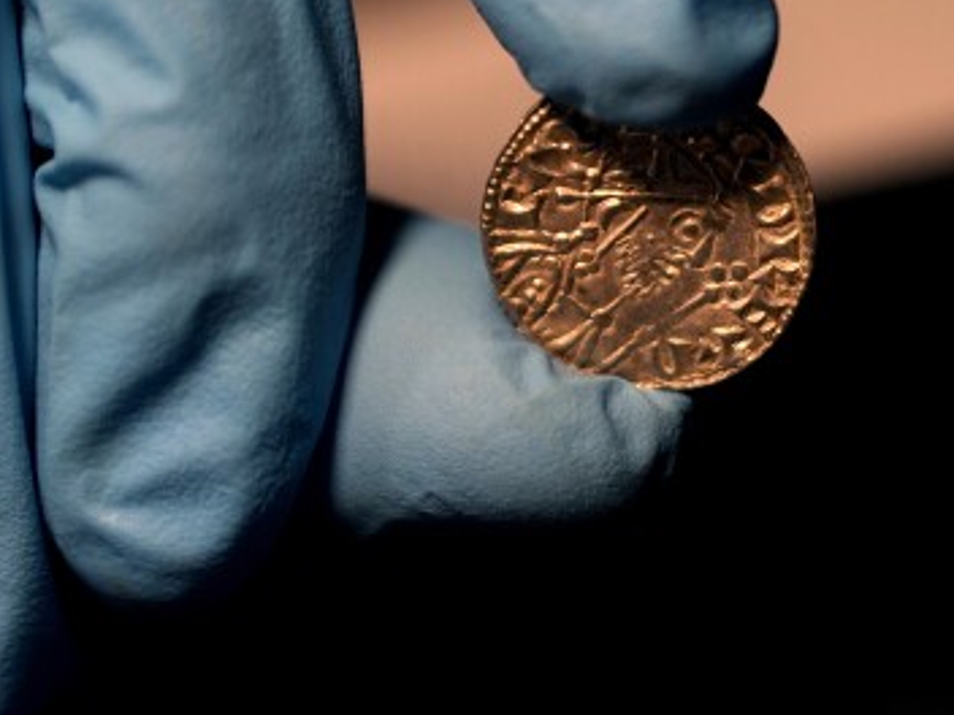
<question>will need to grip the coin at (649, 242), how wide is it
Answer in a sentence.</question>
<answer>From the image, the width of the coin at (649, 242) is estimated at 1.9 cm.</answer>
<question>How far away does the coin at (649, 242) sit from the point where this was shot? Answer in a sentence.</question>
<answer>Along the camera's viewing axis, the coin at (649, 242) is 18.6 cm out.</answer>
